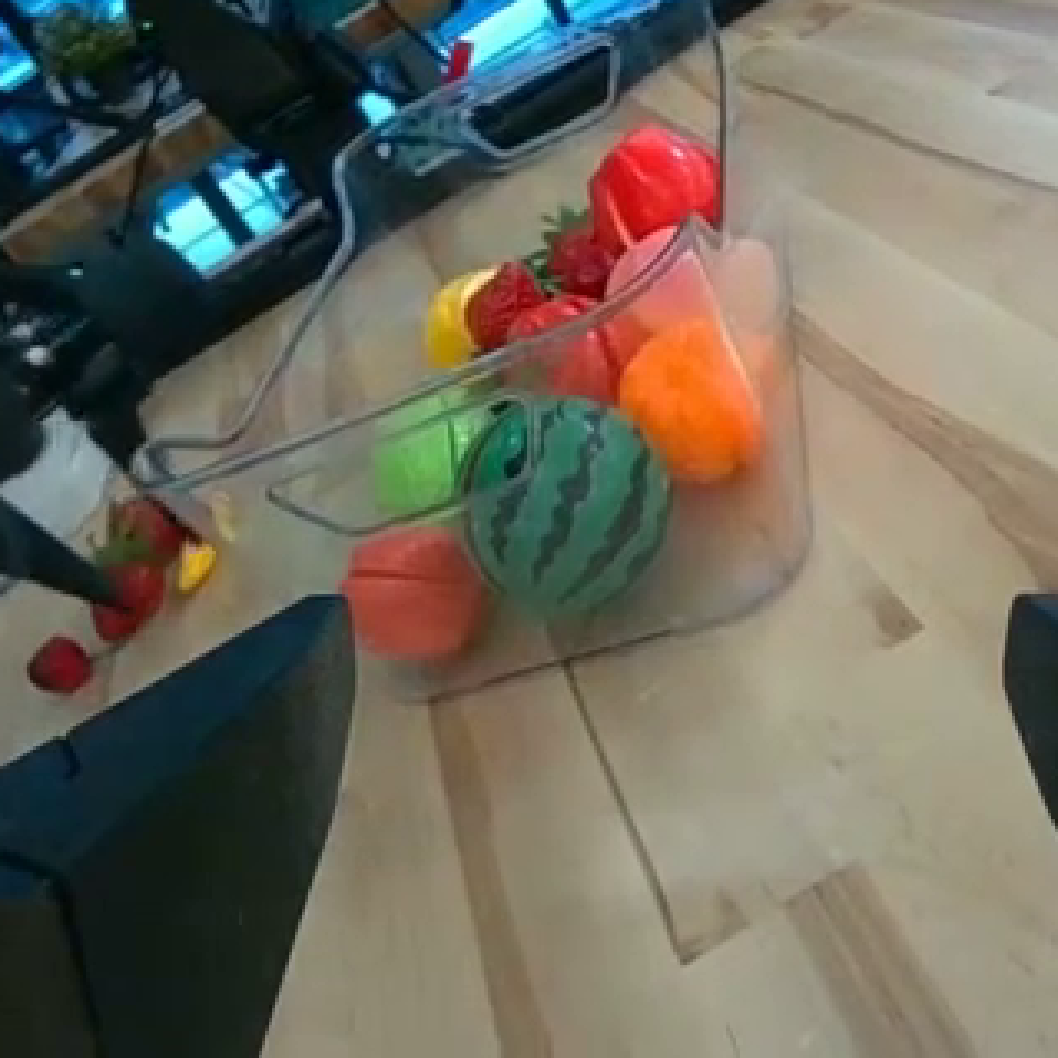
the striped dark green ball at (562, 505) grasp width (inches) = 2.3
